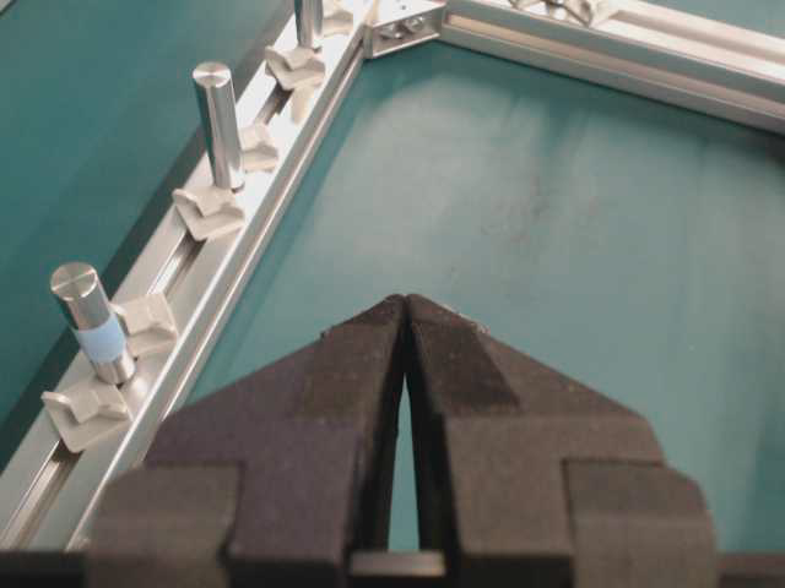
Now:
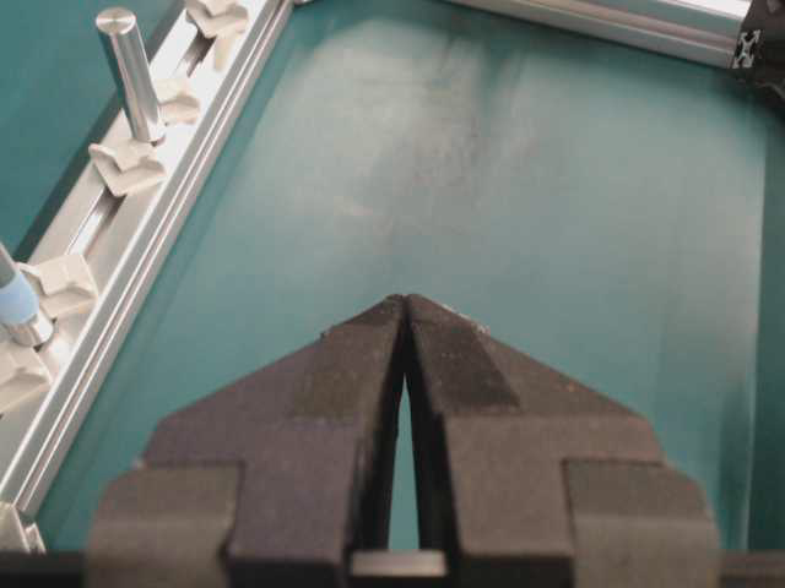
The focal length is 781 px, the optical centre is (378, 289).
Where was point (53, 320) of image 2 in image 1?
[135, 359]
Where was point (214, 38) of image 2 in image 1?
[291, 90]
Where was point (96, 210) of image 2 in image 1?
[176, 253]
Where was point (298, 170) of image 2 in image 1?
[366, 220]
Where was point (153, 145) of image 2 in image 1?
[234, 192]
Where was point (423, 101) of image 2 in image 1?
[488, 156]
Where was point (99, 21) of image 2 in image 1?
[197, 74]
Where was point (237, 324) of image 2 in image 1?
hidden
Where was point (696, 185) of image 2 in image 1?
[755, 249]
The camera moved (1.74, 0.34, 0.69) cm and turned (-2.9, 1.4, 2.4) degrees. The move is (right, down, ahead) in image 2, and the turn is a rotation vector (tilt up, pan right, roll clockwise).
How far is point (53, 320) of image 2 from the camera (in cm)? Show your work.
Same point in image 1: (135, 359)
Lens distortion: small
Without the rotation = (135, 359) rotated by (2.9, -1.4, -2.4) degrees = (117, 330)
Parallax in x = 117 - 53 = 64 px
Pixels from centre = 117 - 378 = -261 px
Depth = (focal length · move right - pixels from centre · move ahead) / parallax = (781 · 1.74 - (-261) · 0.69) / 64 = (1358.94 - (-180.09)) / 64 = 1539.03 / 64 = 24.0 cm
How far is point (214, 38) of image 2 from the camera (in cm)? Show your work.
Same point in image 1: (291, 90)
Lens distortion: small
Without the rotation = (291, 90) rotated by (2.9, -1.4, -2.4) degrees = (261, 51)
Parallax in x = 261 - 214 = 47 px
Pixels from centre = 261 - 378 = -117 px
Depth = (focal length · move right - pixels from centre · move ahead) / parallax = (781 · 1.74 - (-117) · 0.69) / 47 = (1358.94 - (-80.73)) / 47 = 1439.67 / 47 = 30.6 cm
